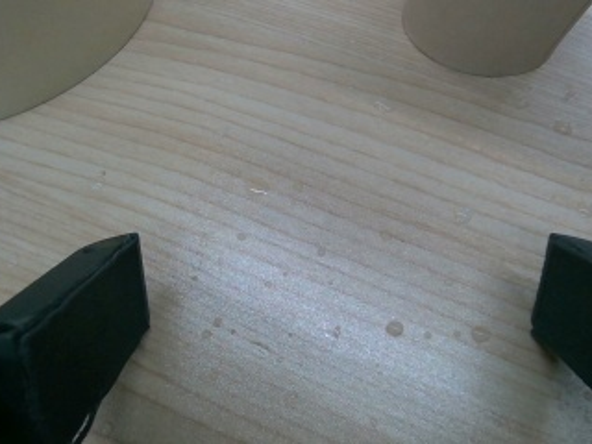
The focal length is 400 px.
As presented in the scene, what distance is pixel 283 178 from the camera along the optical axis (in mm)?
116

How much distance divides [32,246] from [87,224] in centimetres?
1.5

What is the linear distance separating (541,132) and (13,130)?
163 mm

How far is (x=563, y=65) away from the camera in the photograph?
134 mm

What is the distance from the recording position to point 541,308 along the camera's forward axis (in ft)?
0.268

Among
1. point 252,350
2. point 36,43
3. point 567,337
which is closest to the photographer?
point 567,337

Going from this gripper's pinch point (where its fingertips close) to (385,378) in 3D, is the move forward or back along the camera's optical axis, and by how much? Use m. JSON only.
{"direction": "back", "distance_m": 0.020}

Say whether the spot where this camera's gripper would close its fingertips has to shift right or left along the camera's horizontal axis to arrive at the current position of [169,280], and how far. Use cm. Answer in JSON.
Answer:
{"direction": "left", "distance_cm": 4.4}

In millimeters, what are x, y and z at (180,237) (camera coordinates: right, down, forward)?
(-31, 4, 109)

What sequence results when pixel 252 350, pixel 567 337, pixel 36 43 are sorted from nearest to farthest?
1. pixel 567 337
2. pixel 252 350
3. pixel 36 43

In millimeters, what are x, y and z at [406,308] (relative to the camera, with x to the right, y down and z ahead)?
(27, 21, 99)

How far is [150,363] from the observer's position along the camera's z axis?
0.095 metres

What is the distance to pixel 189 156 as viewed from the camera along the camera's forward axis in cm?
12.0

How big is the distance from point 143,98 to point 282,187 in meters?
0.056

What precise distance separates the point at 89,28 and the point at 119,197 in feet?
0.188

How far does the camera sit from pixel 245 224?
11.0 centimetres

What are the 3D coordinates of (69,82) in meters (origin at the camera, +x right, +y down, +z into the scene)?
(-0.073, -0.045, 0.131)

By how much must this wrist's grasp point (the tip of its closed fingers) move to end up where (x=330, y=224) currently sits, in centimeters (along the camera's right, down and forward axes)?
(-0.2, -0.6, -0.3)

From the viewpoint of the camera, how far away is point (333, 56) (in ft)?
0.450

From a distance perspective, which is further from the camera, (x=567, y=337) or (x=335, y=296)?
(x=335, y=296)

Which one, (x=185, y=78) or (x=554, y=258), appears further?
(x=185, y=78)

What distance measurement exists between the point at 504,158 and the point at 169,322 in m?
0.105

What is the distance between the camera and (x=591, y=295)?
69 mm

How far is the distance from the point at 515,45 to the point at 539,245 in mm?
61

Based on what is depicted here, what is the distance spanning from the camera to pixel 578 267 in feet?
0.234

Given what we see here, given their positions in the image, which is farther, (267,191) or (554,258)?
(267,191)

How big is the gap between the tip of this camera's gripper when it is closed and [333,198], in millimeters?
13
